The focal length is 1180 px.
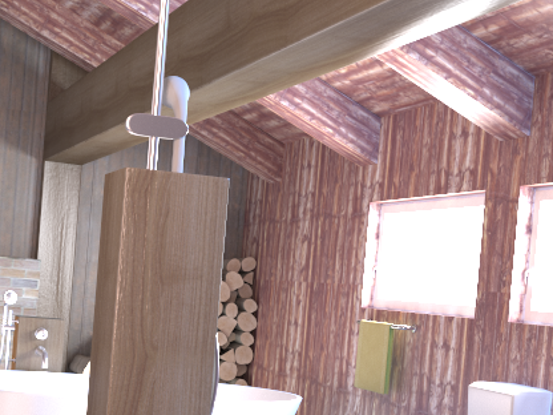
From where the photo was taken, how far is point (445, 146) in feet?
19.1

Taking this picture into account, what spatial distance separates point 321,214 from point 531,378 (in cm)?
259

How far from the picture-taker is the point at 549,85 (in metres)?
5.01

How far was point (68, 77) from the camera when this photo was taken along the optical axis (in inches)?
321

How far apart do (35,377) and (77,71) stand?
252 cm

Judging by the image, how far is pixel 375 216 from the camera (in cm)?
659

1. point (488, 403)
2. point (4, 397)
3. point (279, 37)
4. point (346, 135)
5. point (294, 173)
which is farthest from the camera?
point (294, 173)

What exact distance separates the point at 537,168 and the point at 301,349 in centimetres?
270

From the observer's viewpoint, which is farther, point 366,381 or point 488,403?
point 366,381

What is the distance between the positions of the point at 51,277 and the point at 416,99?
3.19 m

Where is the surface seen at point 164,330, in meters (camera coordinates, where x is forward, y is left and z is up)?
(2.81, 0.27, -0.29)

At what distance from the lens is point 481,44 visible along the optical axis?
16.6 feet

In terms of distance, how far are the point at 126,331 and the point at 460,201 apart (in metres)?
3.23

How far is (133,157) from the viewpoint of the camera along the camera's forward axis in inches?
331

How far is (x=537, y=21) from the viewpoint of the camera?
184 inches

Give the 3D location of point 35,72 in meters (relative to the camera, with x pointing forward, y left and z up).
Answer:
(8.17, 1.67, 0.93)

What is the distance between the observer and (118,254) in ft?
9.13

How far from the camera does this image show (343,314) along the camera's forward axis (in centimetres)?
676

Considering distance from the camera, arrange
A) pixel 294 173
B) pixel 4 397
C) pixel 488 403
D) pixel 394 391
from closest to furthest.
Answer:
1. pixel 488 403
2. pixel 4 397
3. pixel 394 391
4. pixel 294 173

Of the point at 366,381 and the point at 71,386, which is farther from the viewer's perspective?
the point at 71,386

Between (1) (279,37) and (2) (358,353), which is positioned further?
(2) (358,353)

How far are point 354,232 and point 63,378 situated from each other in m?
1.85

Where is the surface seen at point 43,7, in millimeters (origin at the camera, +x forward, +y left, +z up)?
(7505, 1471, 1253)
